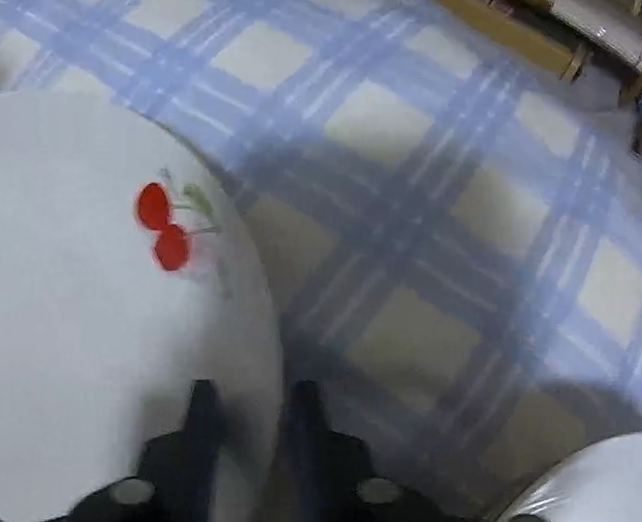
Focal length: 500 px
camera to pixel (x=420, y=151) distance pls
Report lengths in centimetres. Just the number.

16.1

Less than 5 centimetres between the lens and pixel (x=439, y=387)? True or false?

False

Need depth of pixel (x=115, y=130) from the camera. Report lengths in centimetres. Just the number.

14.1

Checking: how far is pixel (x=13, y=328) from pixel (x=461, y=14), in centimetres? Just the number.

81.9

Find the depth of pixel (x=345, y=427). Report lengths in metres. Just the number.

0.128

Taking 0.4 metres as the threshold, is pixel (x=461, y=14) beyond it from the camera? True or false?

True

